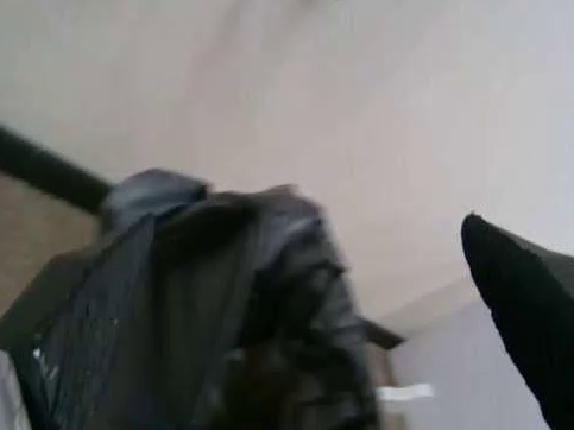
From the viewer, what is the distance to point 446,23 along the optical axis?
1.583 feet

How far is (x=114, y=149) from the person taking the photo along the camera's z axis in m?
0.496

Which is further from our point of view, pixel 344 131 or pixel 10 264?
pixel 344 131

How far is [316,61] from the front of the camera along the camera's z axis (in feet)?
1.563

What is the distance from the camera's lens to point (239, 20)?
0.422 metres

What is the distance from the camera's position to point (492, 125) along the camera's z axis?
0.618 meters

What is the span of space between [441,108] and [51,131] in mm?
529

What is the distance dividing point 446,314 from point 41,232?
0.890 meters

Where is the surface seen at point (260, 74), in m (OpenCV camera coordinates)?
(-0.032, -0.129, 0.472)

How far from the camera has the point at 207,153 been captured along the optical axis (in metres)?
0.534

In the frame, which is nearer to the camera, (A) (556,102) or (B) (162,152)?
(B) (162,152)

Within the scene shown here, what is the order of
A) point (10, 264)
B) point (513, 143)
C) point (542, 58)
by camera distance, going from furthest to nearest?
point (513, 143) > point (542, 58) > point (10, 264)

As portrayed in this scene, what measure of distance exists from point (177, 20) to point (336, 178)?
314 mm

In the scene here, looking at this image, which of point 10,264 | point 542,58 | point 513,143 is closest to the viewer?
point 10,264

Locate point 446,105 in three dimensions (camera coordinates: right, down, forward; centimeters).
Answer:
(23.4, -12.1, 57.0)

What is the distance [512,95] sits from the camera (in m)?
0.586

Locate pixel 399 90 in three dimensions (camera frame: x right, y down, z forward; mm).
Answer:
(156, -129, 536)

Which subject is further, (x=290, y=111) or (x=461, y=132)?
(x=461, y=132)

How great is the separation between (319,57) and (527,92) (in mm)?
343

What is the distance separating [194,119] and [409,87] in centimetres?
29.4

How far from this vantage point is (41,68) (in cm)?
40.8

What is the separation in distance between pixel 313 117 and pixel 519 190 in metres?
0.471

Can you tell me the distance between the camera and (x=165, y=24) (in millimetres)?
406
